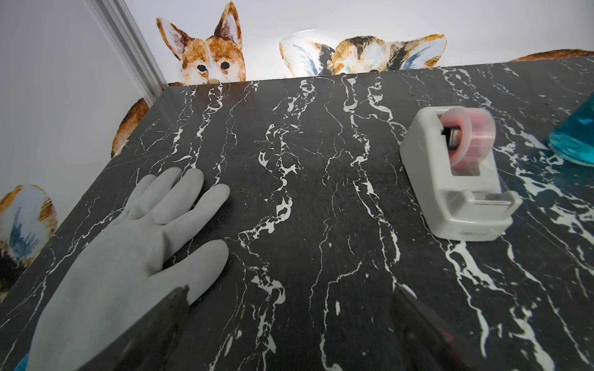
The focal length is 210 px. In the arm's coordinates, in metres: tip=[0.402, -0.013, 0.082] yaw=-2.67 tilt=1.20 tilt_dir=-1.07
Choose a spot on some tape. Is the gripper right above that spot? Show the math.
Tape: at (473, 120)
Where the gripper would land: (298, 328)
Error right in the picture ≈ 0.149 m
Error up in the picture ≈ 0.121 m
Picture right, in the arm's axes = (cos(yaw), sin(yaw)) = (cos(-2.67), sin(-2.67)) = (-0.891, -0.454)
Picture up, in the arm's axes = (-sin(yaw), cos(yaw)) = (0.454, -0.891)
Move = error right × picture right + error up × picture up = 0.149 × (-0.891, -0.454) + 0.121 × (0.454, -0.891) = (-0.078, -0.175) m
Goal = tip + move = (0.402, -0.013) + (-0.078, -0.175) = (0.324, -0.188) m
Length of the move = √((-0.078)² + (-0.175)²) = 0.192 m
Lined up (within 0.02 m)? 0.192 ≥ 0.02, so no
